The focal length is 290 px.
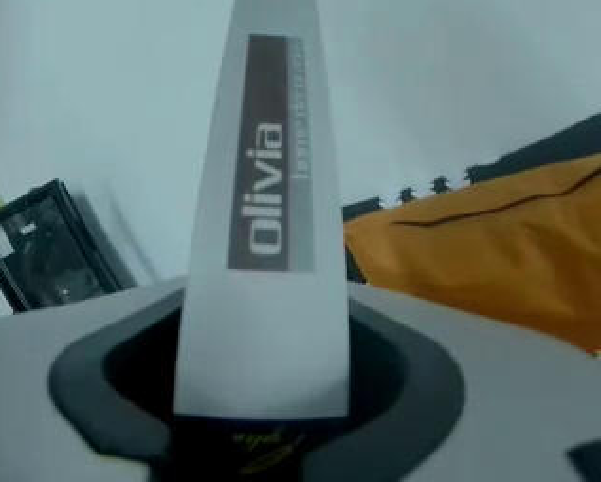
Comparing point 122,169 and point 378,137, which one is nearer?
point 378,137

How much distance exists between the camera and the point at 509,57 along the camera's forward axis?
0.390m

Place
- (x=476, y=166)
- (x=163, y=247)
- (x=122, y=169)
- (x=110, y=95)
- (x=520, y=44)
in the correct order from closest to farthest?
(x=520, y=44) → (x=476, y=166) → (x=110, y=95) → (x=122, y=169) → (x=163, y=247)

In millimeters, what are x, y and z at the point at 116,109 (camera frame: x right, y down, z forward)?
(-569, -370, 704)

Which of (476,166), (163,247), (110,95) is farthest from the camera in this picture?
(163,247)

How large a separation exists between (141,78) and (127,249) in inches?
28.72

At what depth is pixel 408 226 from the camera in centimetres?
44.4

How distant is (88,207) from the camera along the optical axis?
1049 millimetres

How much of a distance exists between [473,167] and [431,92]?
173 millimetres

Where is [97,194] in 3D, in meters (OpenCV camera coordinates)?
(-0.795, -0.134, 0.970)

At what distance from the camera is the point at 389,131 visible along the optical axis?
1.776ft

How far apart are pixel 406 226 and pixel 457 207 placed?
0.082 meters

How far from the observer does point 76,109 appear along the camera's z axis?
0.756 metres

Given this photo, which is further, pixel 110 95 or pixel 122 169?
pixel 122 169

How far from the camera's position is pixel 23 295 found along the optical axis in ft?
2.616

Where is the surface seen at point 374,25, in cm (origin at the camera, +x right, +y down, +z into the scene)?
(15.1, -38.0, 42.1)

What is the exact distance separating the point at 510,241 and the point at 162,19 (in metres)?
0.835

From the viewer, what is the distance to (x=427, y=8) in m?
0.379

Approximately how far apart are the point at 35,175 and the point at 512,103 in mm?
1876

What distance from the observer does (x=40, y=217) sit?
29.79 inches

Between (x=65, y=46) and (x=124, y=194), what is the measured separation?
576 millimetres

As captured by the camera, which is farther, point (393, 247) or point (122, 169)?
point (122, 169)

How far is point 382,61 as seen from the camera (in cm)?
46.0
